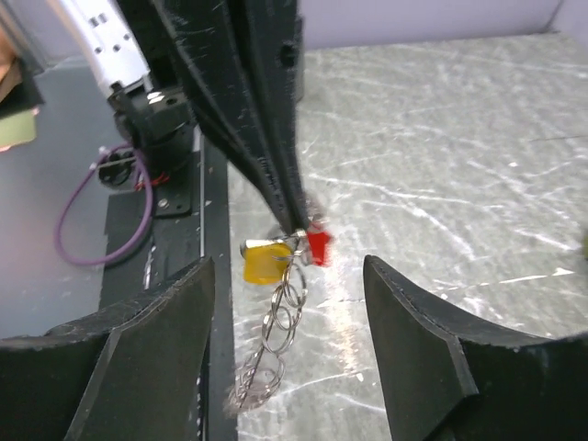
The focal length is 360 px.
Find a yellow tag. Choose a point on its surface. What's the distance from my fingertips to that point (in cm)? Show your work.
Where the fingertips would meet: pixel (287, 263), depth ≈ 14.9 cm
Yellow tag: pixel (266, 262), depth ≈ 17.9 cm
Forward = object depth - fingertip depth = 17.9 - 14.9 = 3.0 cm
Right of the fingertips ≈ -1.1 cm
Down from the fingertips ≈ 0.3 cm
Straight-line distance = sqrt(forward^2 + right^2 + down^2) = sqrt(3.0^2 + (-1.1)^2 + 0.3^2) = 3.2 cm
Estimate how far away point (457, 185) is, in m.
0.528
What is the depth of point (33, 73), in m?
0.647
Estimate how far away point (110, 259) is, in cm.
44.6
